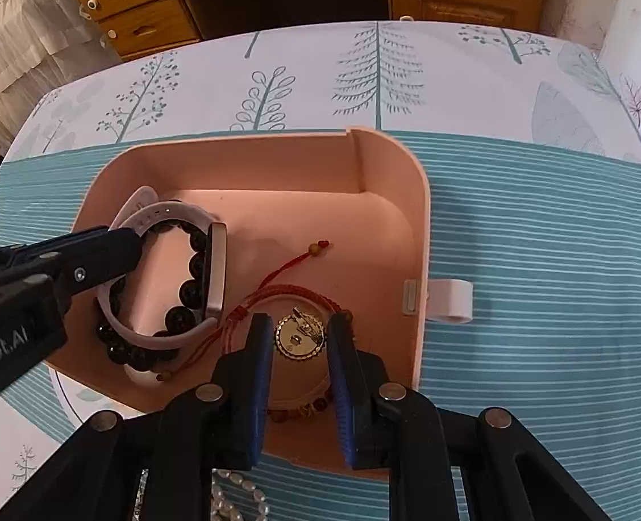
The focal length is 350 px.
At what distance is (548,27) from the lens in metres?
0.49

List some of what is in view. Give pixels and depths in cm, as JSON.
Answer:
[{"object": "round gold pendant", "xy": [300, 335], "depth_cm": 15.9}, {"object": "pink box", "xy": [396, 170], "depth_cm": 14.9}]

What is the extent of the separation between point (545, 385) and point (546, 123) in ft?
0.55

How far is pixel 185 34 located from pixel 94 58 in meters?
0.37

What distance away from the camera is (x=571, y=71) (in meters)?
0.20

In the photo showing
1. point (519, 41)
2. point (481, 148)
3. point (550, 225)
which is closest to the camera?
point (550, 225)

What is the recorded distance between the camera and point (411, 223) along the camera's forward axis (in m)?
0.17

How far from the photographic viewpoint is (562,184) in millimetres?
169

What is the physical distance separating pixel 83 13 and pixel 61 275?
1094 millimetres

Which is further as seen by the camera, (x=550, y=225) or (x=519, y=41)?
(x=519, y=41)

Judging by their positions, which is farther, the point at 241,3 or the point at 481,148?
the point at 241,3

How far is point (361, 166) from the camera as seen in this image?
0.16 meters

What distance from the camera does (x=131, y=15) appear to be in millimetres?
680

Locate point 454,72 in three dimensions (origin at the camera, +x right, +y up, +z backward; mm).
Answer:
(101, 135, -215)

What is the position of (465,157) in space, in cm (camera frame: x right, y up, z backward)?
(8.6, 5.9, -18.6)

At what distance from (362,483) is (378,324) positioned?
75mm

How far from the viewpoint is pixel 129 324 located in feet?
0.58

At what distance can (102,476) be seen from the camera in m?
0.05
